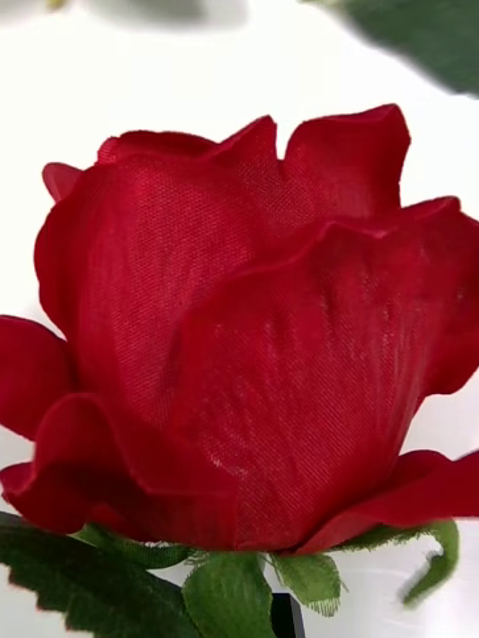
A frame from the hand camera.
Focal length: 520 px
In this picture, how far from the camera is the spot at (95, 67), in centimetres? 15.4 centimetres
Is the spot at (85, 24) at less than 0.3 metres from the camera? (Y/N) Y
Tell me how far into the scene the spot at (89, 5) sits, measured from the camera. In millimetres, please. 160 millimetres
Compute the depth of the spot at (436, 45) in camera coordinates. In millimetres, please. 149 millimetres
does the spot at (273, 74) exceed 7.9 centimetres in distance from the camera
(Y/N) Y
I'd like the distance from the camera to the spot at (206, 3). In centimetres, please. 16.0 centimetres
